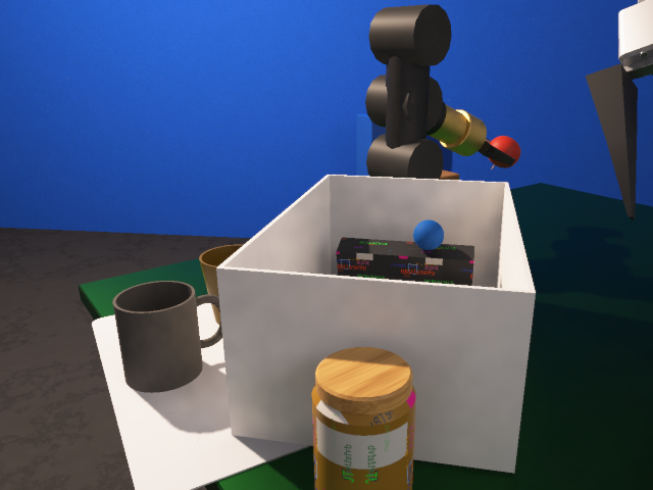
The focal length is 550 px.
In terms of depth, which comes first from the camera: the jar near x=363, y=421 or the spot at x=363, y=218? jar near x=363, y=421
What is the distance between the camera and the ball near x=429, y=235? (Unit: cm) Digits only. 69.8
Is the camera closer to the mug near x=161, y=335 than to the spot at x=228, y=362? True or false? false
